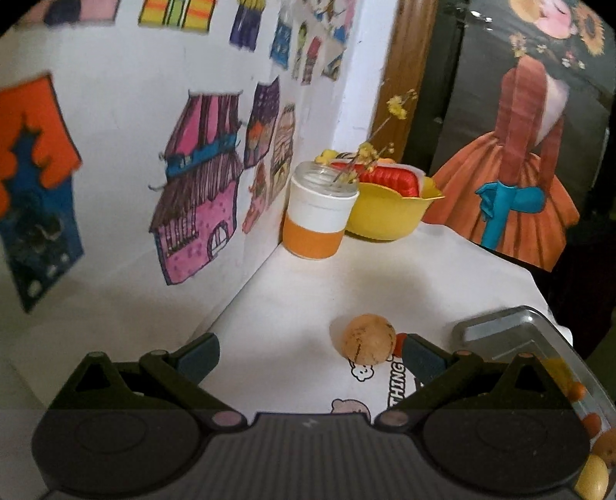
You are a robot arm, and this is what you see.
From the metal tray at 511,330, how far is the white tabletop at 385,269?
20.1 centimetres
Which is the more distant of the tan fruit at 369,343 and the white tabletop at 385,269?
the white tabletop
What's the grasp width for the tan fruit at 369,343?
4.7 centimetres
